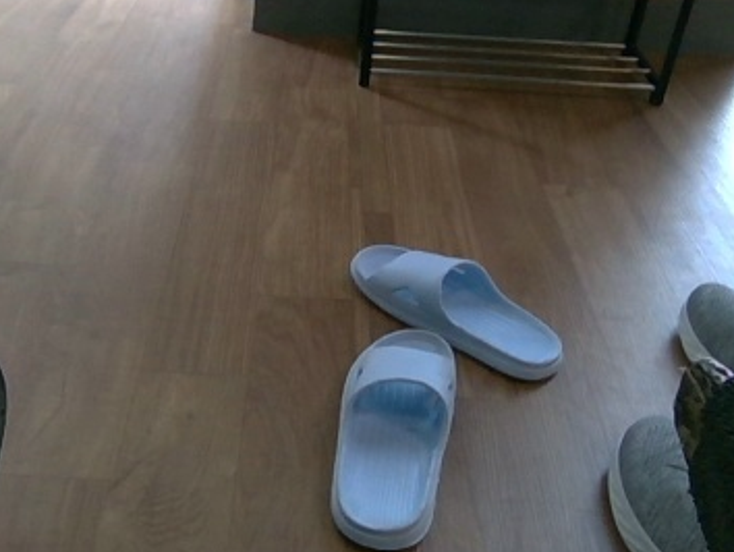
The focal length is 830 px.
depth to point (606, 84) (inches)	55
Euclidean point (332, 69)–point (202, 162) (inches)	15
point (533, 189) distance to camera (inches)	44
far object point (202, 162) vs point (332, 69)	point (332, 69)
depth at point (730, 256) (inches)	40
